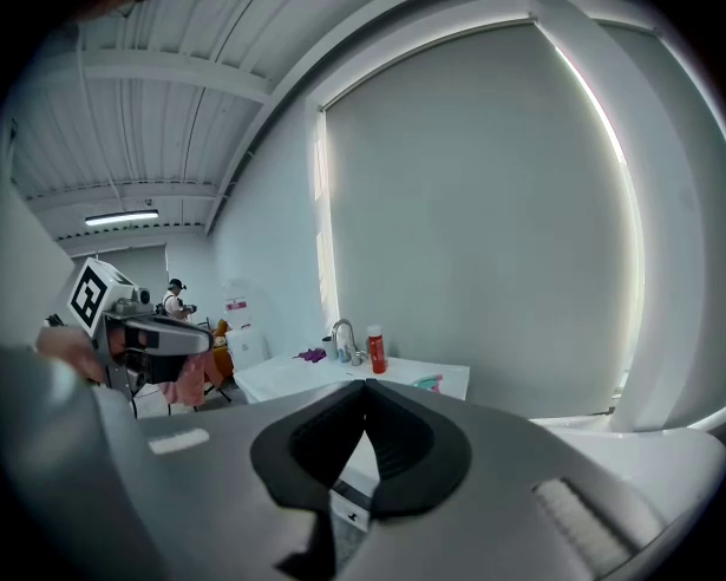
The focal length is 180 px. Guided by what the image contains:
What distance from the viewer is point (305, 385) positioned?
2.408 feet

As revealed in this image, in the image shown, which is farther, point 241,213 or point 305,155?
point 241,213

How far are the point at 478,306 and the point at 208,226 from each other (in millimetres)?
4914

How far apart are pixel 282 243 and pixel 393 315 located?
0.958 m

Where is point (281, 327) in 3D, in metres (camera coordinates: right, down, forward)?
(-0.699, 0.318, 1.438)

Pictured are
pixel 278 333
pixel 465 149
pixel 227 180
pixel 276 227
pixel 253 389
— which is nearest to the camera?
pixel 465 149

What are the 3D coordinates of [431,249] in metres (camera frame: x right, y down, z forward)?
(0.308, -0.184, 0.762)

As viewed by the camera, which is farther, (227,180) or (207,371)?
(227,180)

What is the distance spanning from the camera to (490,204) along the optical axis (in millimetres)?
581

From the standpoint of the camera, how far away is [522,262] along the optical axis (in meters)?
0.546

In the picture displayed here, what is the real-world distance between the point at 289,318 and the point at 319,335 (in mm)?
362

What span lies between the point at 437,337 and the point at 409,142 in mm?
970

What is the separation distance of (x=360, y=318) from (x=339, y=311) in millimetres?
173

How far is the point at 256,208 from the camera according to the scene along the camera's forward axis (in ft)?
4.961

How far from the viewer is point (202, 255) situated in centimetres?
341.3

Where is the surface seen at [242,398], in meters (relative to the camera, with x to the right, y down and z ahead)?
(-1.411, 1.259, 1.669)

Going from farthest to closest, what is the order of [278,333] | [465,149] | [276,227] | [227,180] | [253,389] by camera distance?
1. [227,180]
2. [278,333]
3. [276,227]
4. [253,389]
5. [465,149]

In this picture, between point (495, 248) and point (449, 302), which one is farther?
point (449, 302)

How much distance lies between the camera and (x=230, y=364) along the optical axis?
1.722m

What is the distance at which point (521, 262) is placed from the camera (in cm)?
54.8

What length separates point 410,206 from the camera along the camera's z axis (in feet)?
2.576

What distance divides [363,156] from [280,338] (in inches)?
60.04

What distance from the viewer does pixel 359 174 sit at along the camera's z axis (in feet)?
3.025
